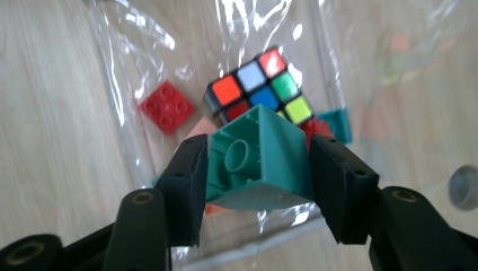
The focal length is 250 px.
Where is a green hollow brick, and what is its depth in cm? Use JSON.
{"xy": [256, 162], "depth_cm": 8.0}
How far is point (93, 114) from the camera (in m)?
0.197
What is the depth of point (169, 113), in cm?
18.9
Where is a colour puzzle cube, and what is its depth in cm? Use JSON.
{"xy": [259, 85], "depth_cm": 16.1}
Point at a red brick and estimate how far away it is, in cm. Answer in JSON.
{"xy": [168, 107], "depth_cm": 18.8}
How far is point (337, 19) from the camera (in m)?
0.235
